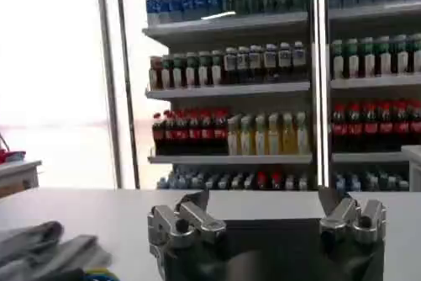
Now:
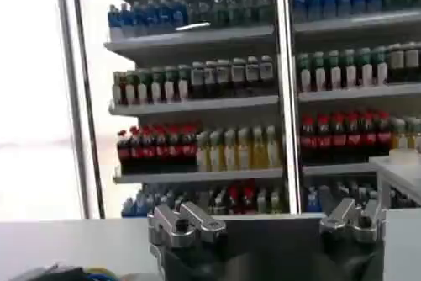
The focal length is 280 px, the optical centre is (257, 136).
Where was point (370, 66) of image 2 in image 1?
[406, 54]
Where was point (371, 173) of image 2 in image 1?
[403, 162]
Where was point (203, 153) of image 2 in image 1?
[234, 137]
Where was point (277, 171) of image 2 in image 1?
[306, 157]
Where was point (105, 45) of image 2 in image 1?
[143, 30]
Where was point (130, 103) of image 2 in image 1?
[165, 87]
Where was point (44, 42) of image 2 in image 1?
[84, 28]
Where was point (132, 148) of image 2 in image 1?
[166, 130]
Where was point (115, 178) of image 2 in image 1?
[150, 158]
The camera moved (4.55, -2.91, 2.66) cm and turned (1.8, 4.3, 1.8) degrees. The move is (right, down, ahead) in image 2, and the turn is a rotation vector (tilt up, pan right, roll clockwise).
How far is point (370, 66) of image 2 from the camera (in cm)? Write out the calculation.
In image 1: (406, 54)
Lens distortion: small
With the camera's turn undone = (406, 54) rotated by (-1.8, -4.3, -1.8) degrees = (377, 62)
Shift in x = 377 - 370 = 7 px, too small to triangulate
Depth by eye ≈ 131.6 cm
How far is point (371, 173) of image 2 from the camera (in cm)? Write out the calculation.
In image 1: (403, 162)
Lens distortion: small
With the camera's turn undone = (403, 162) rotated by (-1.8, -4.3, -1.8) degrees = (378, 166)
Shift in x = 378 - 371 = 7 px, too small to triangulate
Depth by eye ≈ 145.2 cm
